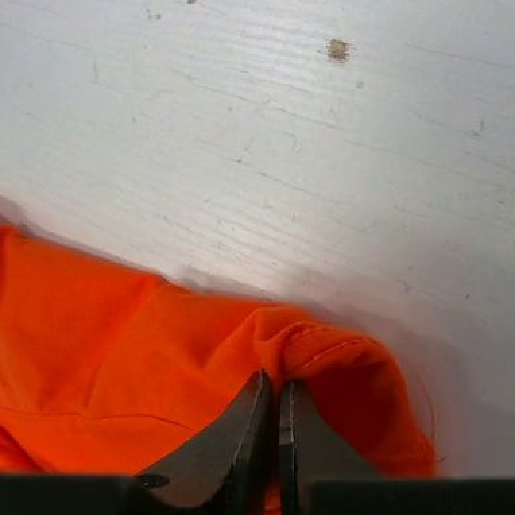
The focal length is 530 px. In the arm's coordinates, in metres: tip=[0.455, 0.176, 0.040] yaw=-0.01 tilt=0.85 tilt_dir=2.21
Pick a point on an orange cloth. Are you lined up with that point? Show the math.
Orange cloth: at (26, 355)
Going straight down, the gripper lands at: (321, 364)
Error right in the image ≈ -0.128 m
Error up in the image ≈ -0.014 m
Image right, in the arm's axes = (cos(yaw), sin(yaw)) = (cos(-0.01), sin(-0.01)) = (1.000, -0.010)
Image up, in the arm's axes = (-sin(yaw), cos(yaw)) = (0.010, 1.000)
Move = error right · image right + error up · image up = -0.128 · (1.000, -0.010) + (-0.014) · (0.010, 1.000) = (-0.128, -0.013) m
New position = tip + move = (0.455, 0.176) + (-0.128, -0.013) = (0.327, 0.163) m
Length of the move = √((-0.128)² + (-0.013)²) = 0.129 m
Lined up (within 0.02 m)? 0.129 ≥ 0.02, so no
